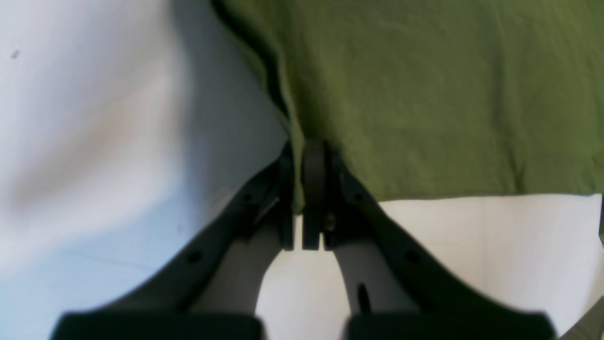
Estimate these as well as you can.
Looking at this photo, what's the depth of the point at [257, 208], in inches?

The depth is 3.2 in.

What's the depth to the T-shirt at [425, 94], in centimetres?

14.4 cm or so.

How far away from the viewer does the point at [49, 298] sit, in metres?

Maybe 0.090 m.

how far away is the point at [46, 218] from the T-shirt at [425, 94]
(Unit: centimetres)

Close to 17.9 cm.

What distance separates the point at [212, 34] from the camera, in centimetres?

Somewhere near 10.9 cm.

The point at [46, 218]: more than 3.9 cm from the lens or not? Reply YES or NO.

YES

